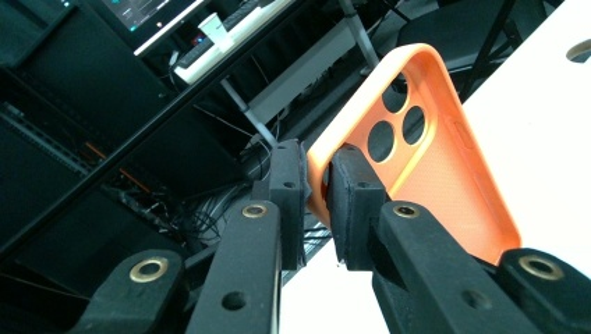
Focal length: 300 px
The depth offset of pixel (233, 99) relative to pixel (20, 224) is 440 millimetres.
Pixel (540, 85) has a depth from the camera of 345 millimetres.
Relative to the camera, pixel (350, 67) sits at a depth of 1959 millimetres.
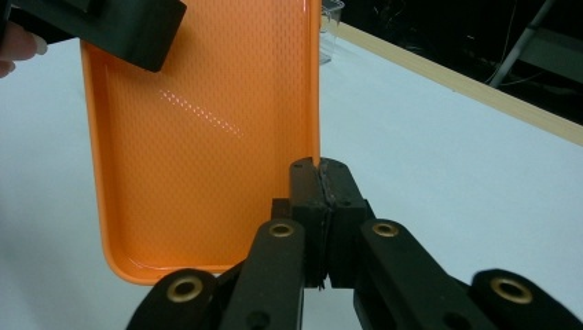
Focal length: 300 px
The depth offset of pixel (464, 226) relative to pixel (217, 257) is 124 millimetres.
Pixel (400, 41) has a depth from the camera of 1816 millimetres.
Relative to the camera, pixel (535, 149) sits at a depth of 314 millimetres.
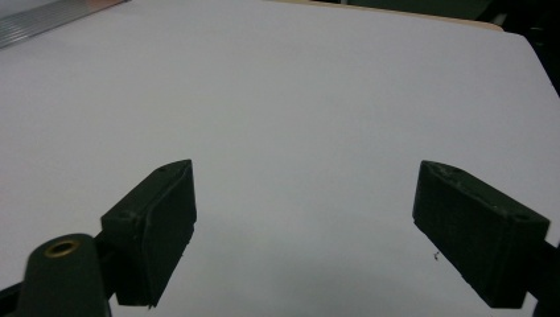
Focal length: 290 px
The depth offset of pixel (118, 141) relative to pixel (287, 213) is 45 millimetres.
Pixel (231, 192) has a depth from the camera of 180 millimetres.
Relative to the camera, pixel (307, 42) sits at a depth of 331 millimetres.
